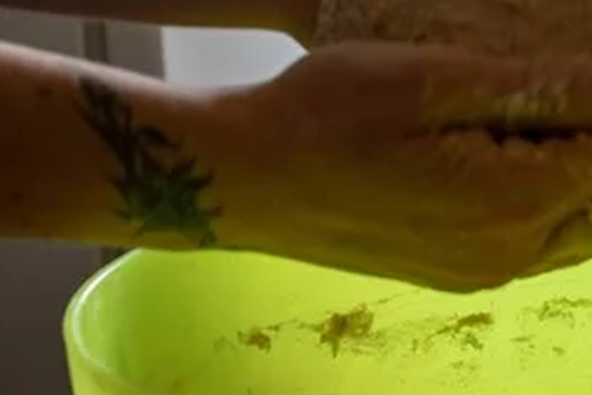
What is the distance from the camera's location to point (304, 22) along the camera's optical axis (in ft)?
2.55

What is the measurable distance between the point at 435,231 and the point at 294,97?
0.06 metres

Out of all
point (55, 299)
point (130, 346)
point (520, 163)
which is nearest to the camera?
point (520, 163)

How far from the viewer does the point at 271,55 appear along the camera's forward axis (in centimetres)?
153

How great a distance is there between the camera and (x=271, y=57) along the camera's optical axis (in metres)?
1.53

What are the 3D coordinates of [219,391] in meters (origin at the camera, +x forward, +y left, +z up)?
(0.69, 0.03, -0.07)

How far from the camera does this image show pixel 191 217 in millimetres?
541

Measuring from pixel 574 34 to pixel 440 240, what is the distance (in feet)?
0.30

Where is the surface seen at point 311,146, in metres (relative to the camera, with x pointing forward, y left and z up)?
(0.52, 0.00, 0.01)

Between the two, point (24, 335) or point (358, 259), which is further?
point (24, 335)

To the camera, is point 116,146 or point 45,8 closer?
point 116,146

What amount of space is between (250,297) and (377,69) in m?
0.20

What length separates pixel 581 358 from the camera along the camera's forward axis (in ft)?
2.42

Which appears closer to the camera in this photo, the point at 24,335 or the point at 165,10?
the point at 165,10

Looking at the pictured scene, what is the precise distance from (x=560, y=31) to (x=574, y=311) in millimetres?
191

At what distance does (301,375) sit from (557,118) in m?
0.22

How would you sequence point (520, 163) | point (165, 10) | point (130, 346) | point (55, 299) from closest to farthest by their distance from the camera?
1. point (520, 163)
2. point (130, 346)
3. point (165, 10)
4. point (55, 299)

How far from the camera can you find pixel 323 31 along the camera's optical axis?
637 mm

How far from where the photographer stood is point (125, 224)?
55 centimetres

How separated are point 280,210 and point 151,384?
142 millimetres

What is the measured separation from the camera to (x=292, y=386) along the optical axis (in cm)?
71

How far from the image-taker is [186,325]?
68cm

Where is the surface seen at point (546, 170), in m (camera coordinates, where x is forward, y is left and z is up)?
(0.52, -0.07, 0.01)
